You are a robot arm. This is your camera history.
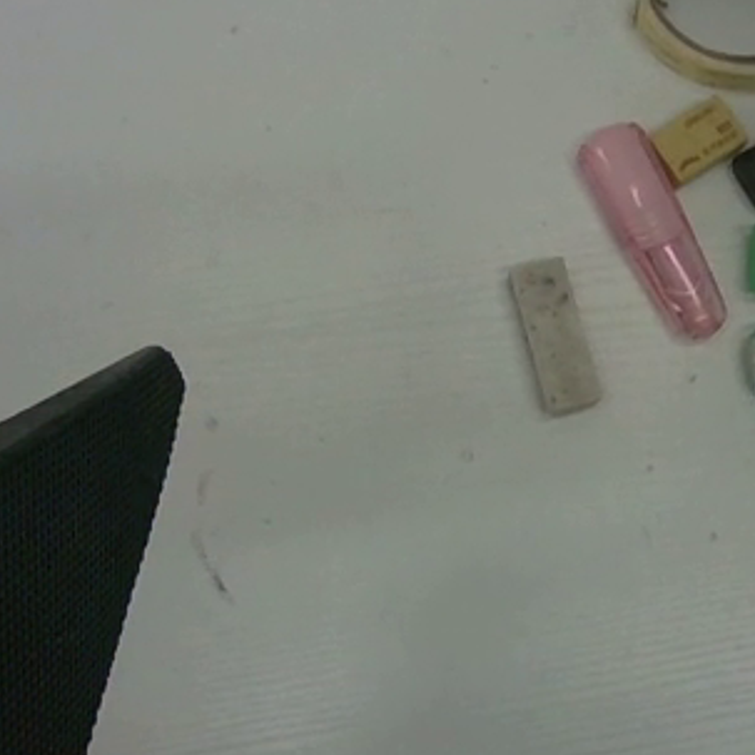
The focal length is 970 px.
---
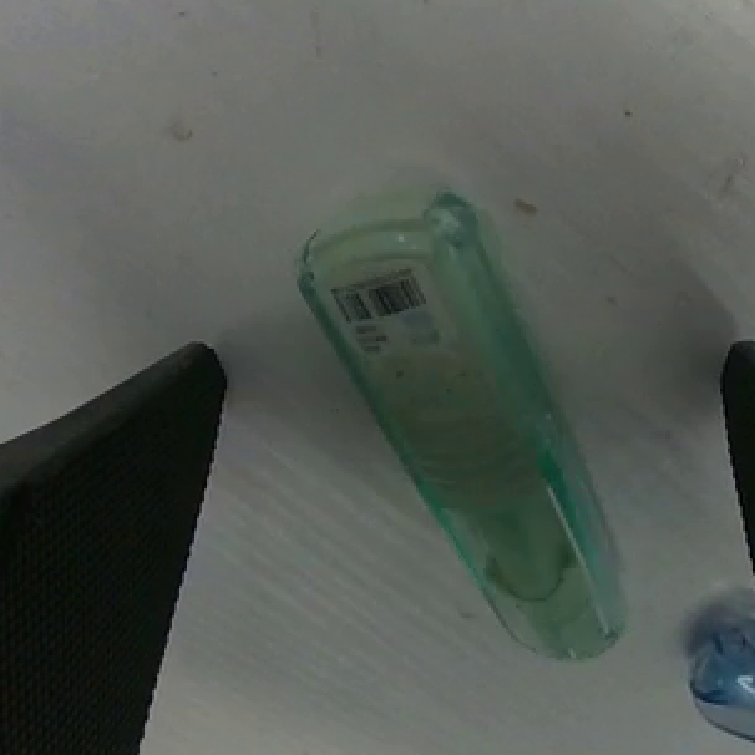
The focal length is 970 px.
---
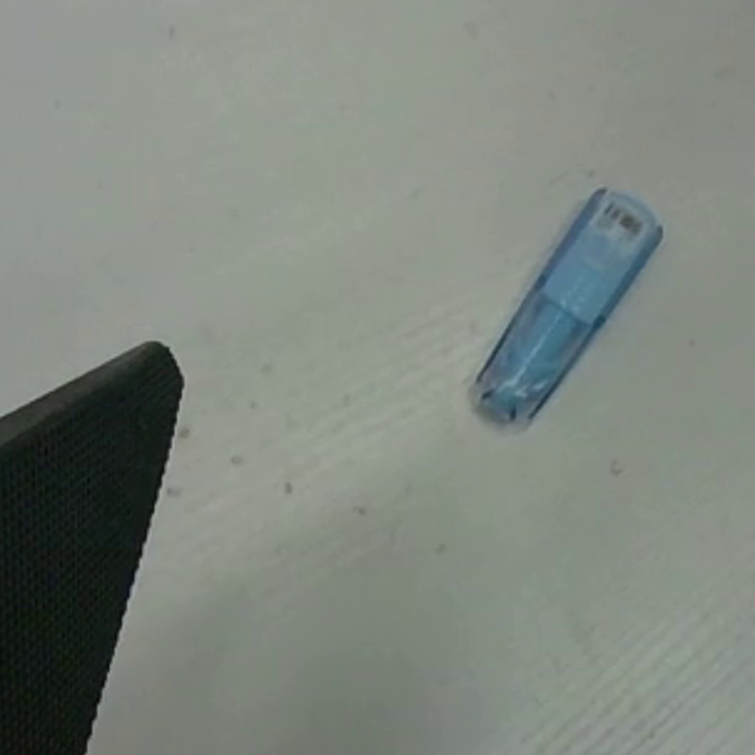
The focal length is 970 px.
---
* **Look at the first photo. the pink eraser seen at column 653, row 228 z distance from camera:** 35.6 centimetres
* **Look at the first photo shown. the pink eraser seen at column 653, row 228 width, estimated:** 2.7 centimetres
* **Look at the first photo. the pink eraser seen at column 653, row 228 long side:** 8.6 centimetres
